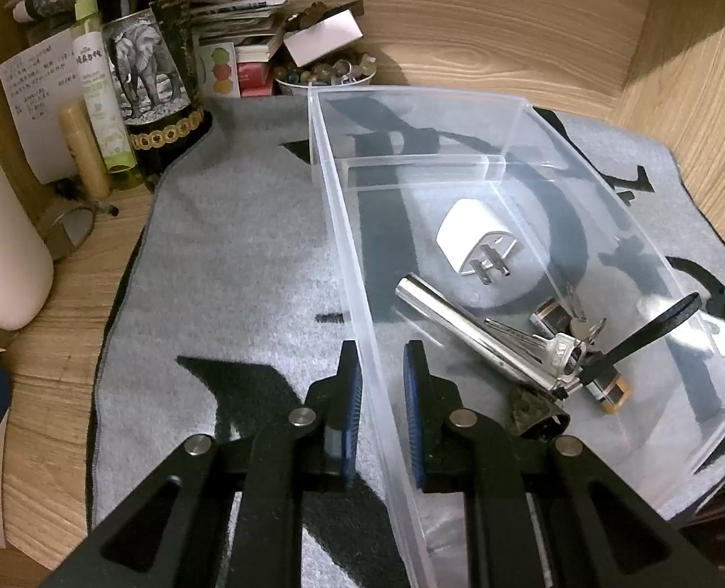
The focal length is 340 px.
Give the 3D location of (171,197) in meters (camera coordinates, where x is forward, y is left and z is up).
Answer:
(0.218, 0.143, 0.068)

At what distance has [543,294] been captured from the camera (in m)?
0.198

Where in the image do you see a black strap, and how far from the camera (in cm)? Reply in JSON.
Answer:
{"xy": [649, 329], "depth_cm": 11.6}

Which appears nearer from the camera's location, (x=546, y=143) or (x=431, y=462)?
(x=431, y=462)

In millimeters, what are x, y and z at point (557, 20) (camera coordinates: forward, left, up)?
(286, -251, 355)

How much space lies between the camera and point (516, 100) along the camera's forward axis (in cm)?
20.3

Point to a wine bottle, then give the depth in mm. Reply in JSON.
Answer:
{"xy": [151, 33], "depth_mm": 142}

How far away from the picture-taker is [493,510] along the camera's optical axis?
5.1cm

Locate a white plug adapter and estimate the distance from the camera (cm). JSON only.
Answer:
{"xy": [470, 240], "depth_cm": 17.8}

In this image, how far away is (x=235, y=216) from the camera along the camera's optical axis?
22.3 centimetres

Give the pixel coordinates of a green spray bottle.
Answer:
[101,89]

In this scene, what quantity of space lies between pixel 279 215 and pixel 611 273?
0.705ft

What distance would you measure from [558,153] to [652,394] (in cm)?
17.1

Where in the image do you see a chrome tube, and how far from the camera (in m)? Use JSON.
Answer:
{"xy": [470, 329], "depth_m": 0.165}

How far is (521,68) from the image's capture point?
0.354 m

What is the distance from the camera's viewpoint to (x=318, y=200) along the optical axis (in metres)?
0.234

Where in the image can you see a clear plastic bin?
(498,100)

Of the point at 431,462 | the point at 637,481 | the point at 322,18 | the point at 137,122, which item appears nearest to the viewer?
the point at 431,462

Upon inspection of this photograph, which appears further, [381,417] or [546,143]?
[546,143]

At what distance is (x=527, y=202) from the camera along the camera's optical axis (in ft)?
0.743

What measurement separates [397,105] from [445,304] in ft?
0.440

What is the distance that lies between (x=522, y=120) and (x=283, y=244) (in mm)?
195

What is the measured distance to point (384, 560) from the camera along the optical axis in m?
0.114
